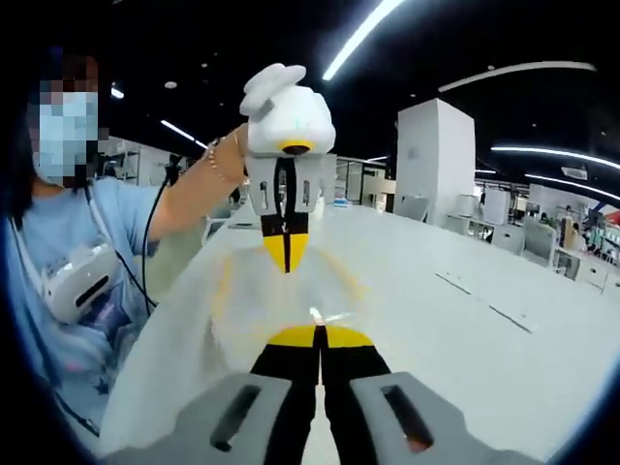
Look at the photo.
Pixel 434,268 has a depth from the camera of 469 mm.
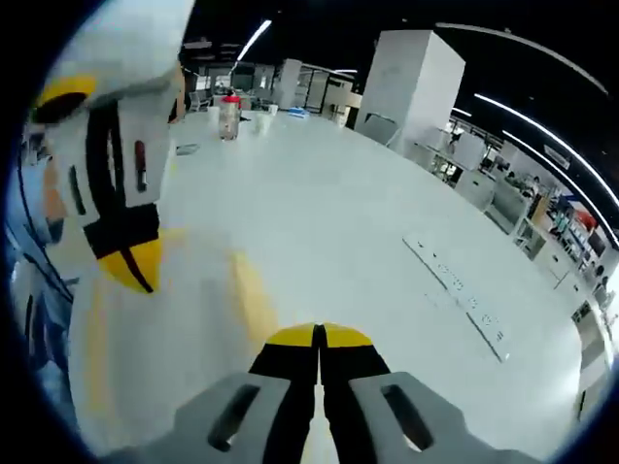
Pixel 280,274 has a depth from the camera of 245 mm.
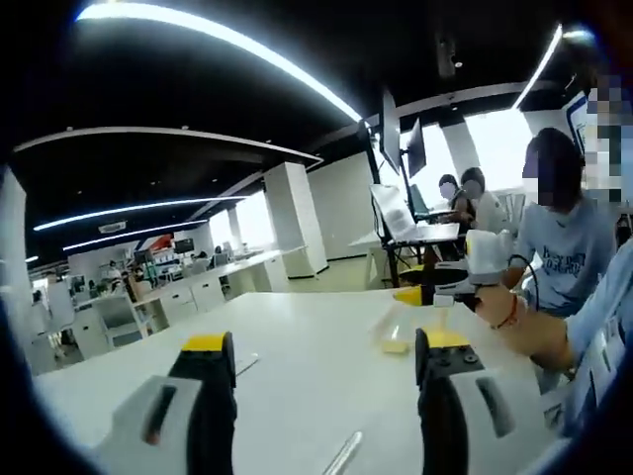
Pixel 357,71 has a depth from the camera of 2277 mm.
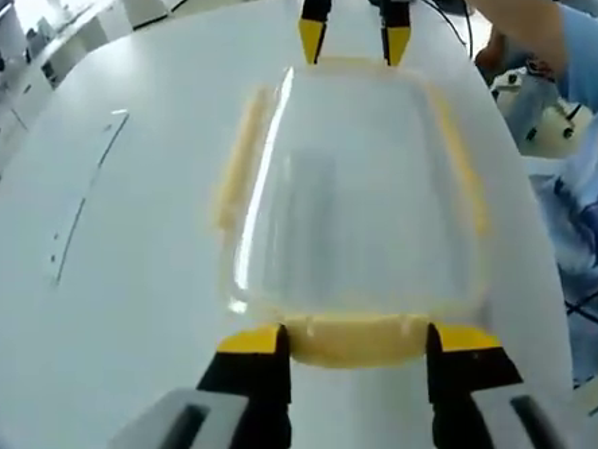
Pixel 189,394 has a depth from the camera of 67 mm.
